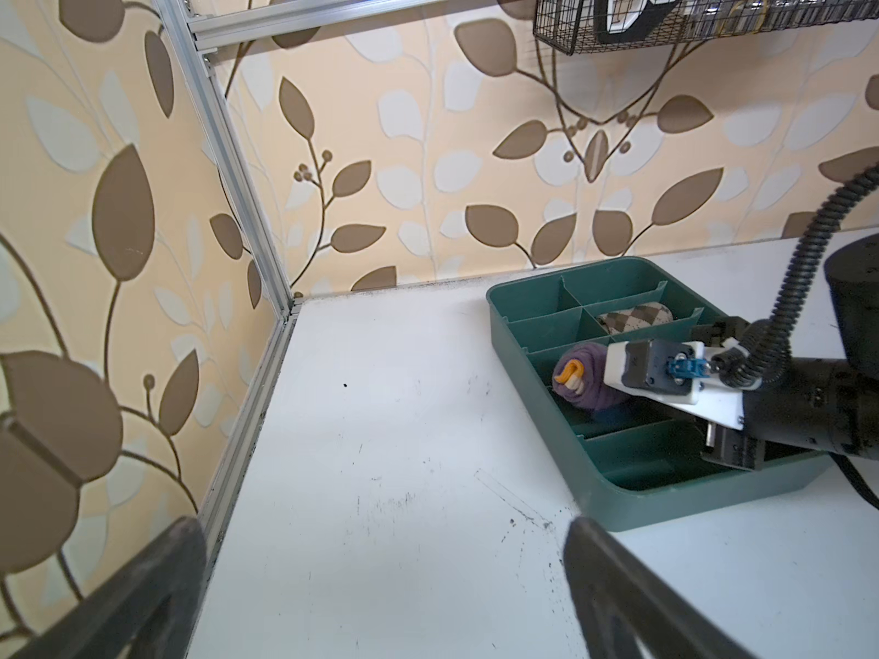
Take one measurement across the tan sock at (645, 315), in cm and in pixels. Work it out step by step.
Actual size ≈ 8.5 cm
Edges: (603, 325), (669, 310)
Size in the image = √((669 − 603)² + (325 − 310)²) = 68 px
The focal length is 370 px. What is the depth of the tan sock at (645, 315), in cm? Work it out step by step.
Depth = focal length × actual size / size in the image = 370 × 8.5 / 68 = 46.2 cm
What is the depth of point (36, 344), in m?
0.299
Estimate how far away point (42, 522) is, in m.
0.291
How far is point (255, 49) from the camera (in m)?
0.538
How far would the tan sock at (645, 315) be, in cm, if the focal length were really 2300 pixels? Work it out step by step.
Depth = focal length × actual size / size in the image = 2300 × 8.5 / 68 = 287.5 cm
